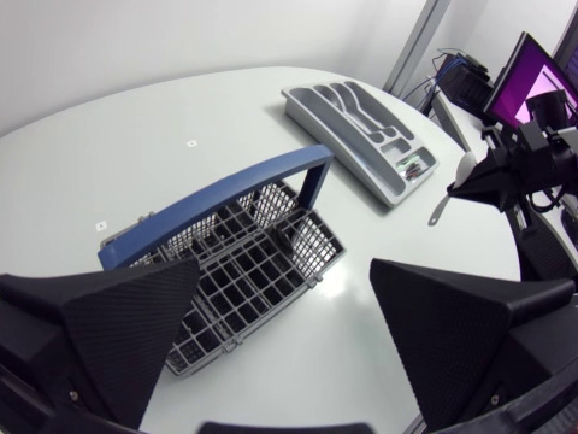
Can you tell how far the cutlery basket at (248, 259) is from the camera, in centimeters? I'd estimate 26.0 cm.
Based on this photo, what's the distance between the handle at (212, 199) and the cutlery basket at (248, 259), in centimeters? Estimated: 10.8 cm.
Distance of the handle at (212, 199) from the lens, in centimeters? Close to 16.6 cm.
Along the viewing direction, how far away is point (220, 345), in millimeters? The camera is 204 mm from point (220, 345).
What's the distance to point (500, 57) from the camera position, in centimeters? I'd say 130.3 cm.
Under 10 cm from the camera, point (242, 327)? nope
